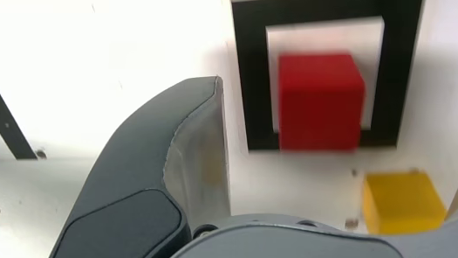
(1) If this photo were rotated 90 degrees clockwise, would the yellow cube at (401, 203) be above or below the red cube at (320, 85)?
Solution: below
(2) Suppose the picture is drawn on a screen starting at its bottom row. Which shows up first, the red cube at (320, 85) or the yellow cube at (401, 203)?
Solution: the yellow cube
(3) A person faces the camera. To push the yellow cube at (401, 203) toward the red cube at (320, 85), which way should they slide it, their right or left?
Solution: right
